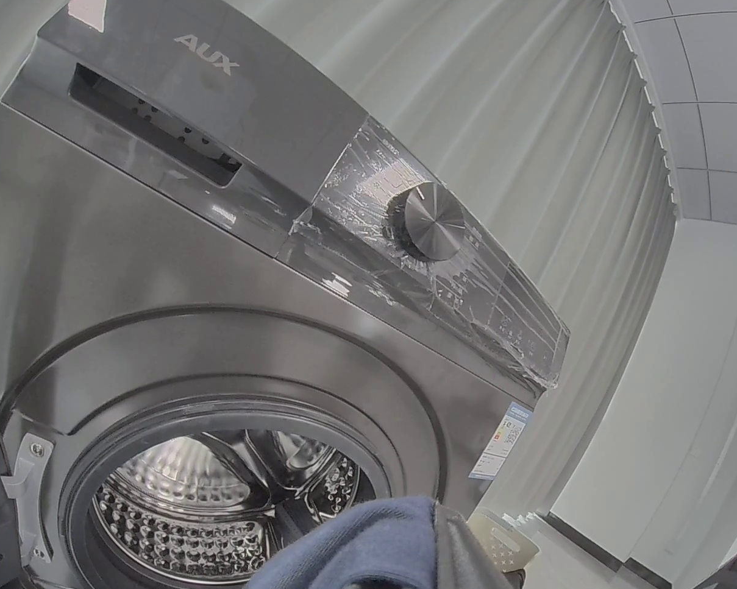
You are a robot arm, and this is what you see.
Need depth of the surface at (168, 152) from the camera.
Somewhere near 16.4 centimeters.

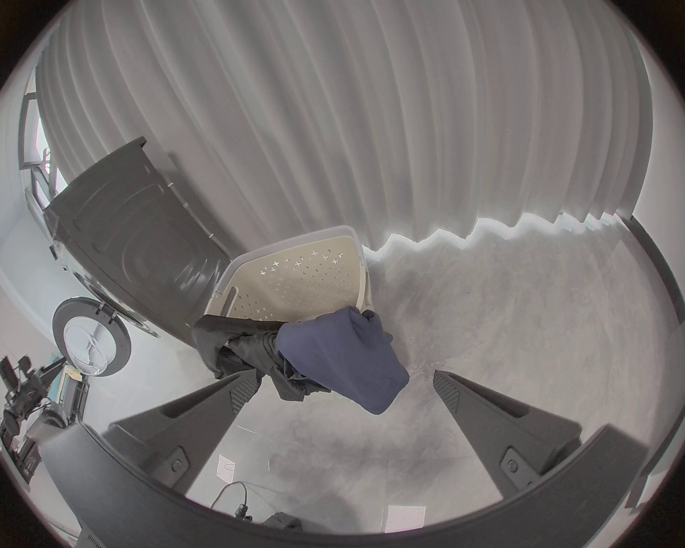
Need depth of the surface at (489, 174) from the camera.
Somewhere near 53.1 centimeters.

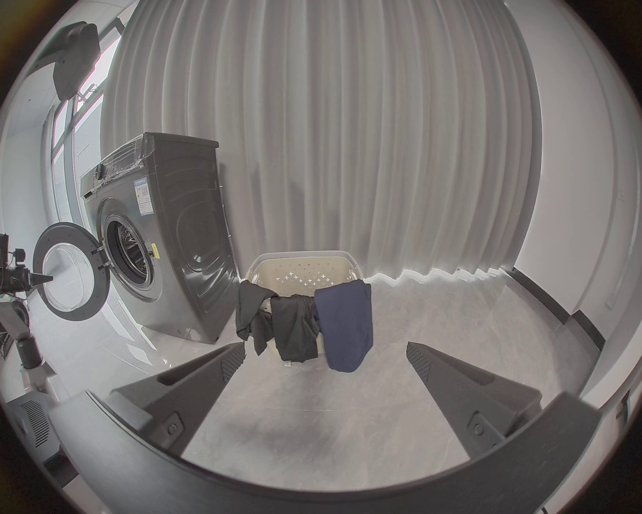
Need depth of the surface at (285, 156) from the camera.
Somewhere near 85.5 centimeters.

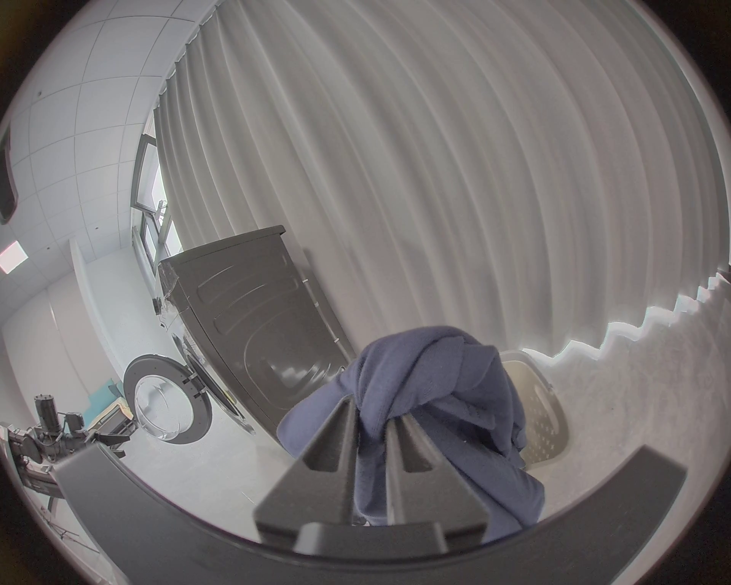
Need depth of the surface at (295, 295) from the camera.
Somewhere near 61.8 centimeters.

